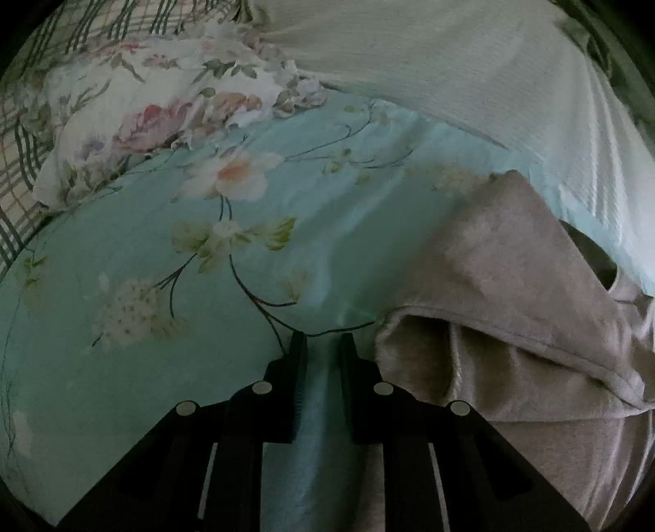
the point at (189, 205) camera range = 17 cm
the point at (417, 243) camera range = 16 cm
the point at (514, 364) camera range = 9 cm
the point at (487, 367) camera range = 9 cm
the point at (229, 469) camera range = 4 cm
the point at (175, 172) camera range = 20 cm
